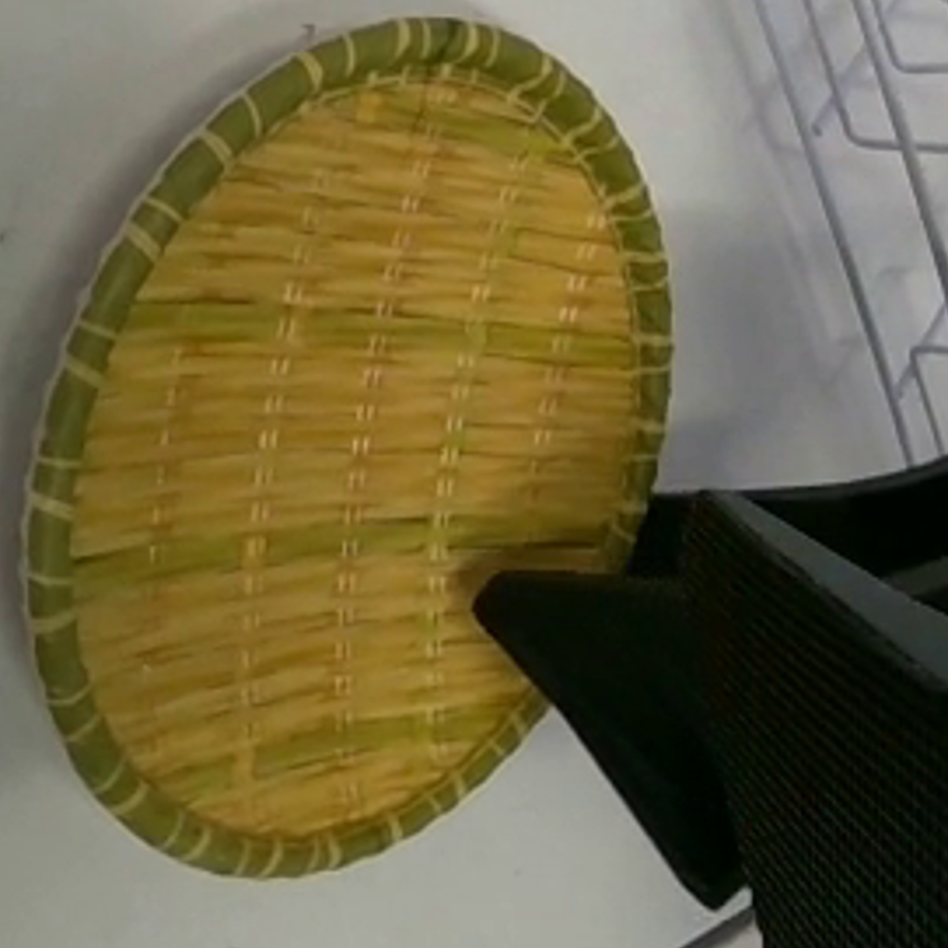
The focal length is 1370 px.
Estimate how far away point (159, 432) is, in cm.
24.2
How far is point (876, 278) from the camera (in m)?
0.450
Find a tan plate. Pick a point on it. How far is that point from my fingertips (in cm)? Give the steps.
Where the fingertips would meet: pixel (286, 504), depth: about 14.9 cm
Tan plate: pixel (365, 369), depth: about 27.8 cm
Forward = object depth - fingertip depth = 27.8 - 14.9 = 12.9 cm
Right of the fingertips: about 1.1 cm
Down from the fingertips: about -1.2 cm
Straight-line distance = sqrt(forward^2 + right^2 + down^2) = sqrt(12.9^2 + 1.1^2 + (-1.2)^2) = 13.0 cm
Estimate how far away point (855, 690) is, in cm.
9.9
